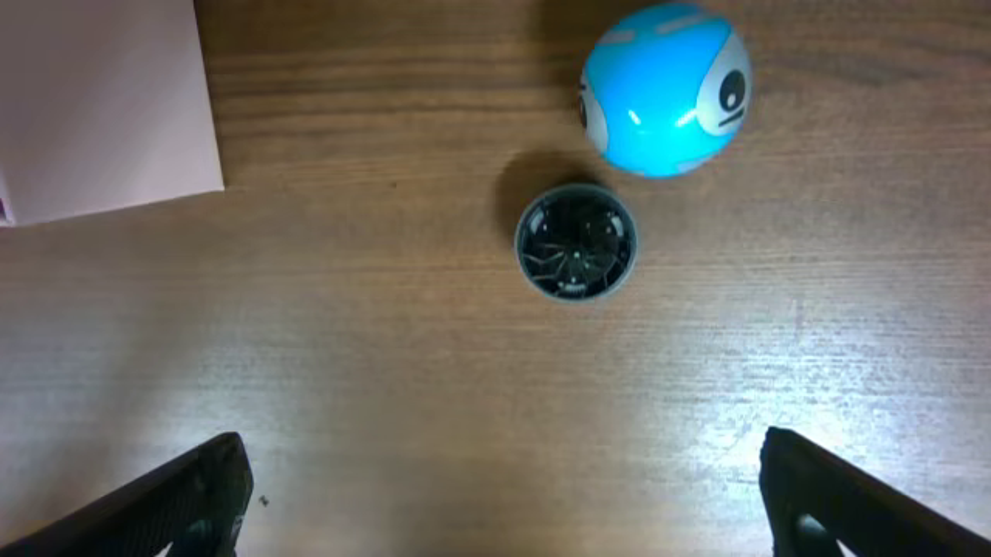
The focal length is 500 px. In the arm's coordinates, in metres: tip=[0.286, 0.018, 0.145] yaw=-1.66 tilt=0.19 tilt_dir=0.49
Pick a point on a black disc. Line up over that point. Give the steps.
Black disc: at (576, 232)
Going straight down, the gripper lands at: (524, 276)
Gap right in the image ≈ 0.021 m
Gap up in the image ≈ 0.020 m
Image right, in the arm's axes = (cos(yaw), sin(yaw)) = (cos(-1.66), sin(-1.66)) = (-0.089, -0.996)
Image up, in the arm's axes = (-sin(yaw), cos(yaw)) = (0.996, -0.089)
Move = gap right × image right + gap up × image up = 0.021 × (-0.089, -0.996) + 0.020 × (0.996, -0.089) = (0.018, -0.023) m
Goal = tip + move = (0.286, 0.018) + (0.018, -0.023) = (0.304, -0.005) m
Distance to move = √(0.018² + (-0.023)²) = 0.029 m
Lined up before the move (within 0.02 m)? 0.029 ≥ 0.02, so no
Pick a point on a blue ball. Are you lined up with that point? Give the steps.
Blue ball: at (669, 75)
Going straight down, the gripper lands at: (524, 276)
Gap right in the image ≈ 0.047 m
Gap up in the image ≈ 0.079 m
Image right, in the arm's axes = (cos(yaw), sin(yaw)) = (cos(-1.66), sin(-1.66)) = (-0.089, -0.996)
Image up, in the arm's axes = (-sin(yaw), cos(yaw)) = (0.996, -0.089)
Move = gap right × image right + gap up × image up = 0.047 × (-0.089, -0.996) + 0.079 × (0.996, -0.089) = (0.075, -0.054) m
Goal = tip + move = (0.286, 0.018) + (0.075, -0.054) = (0.361, -0.036) m
Distance to move = √(0.075² + (-0.054)²) = 0.092 m
Lined up (within 0.02 m)? 0.092 ≥ 0.02, so no
